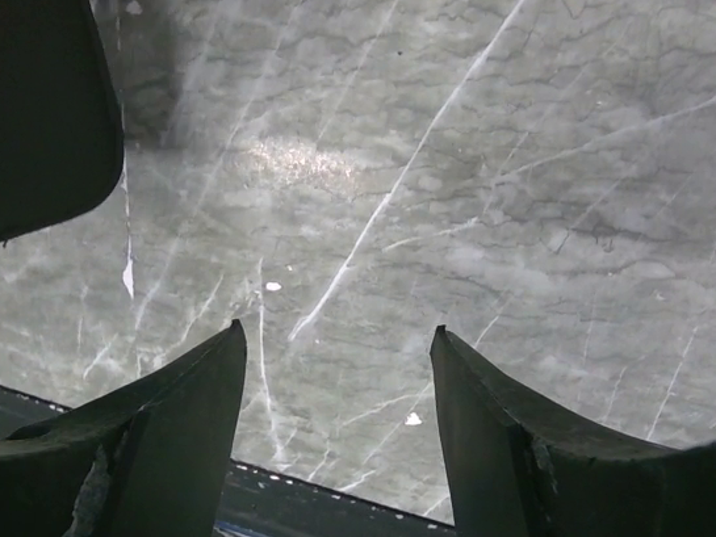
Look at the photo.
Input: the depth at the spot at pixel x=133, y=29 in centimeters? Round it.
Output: Looking through the camera, the spot at pixel x=133, y=29 is about 23 centimeters away.
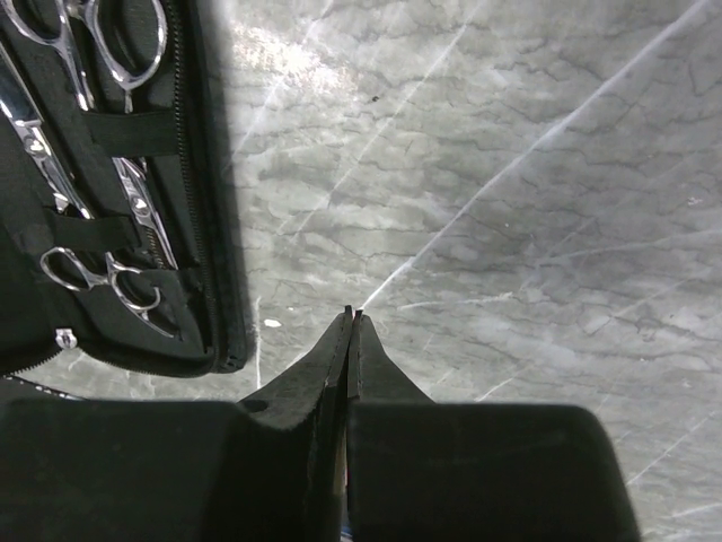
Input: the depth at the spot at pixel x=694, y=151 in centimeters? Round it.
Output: Looking through the camera, the spot at pixel x=694, y=151 is about 13 centimeters away.
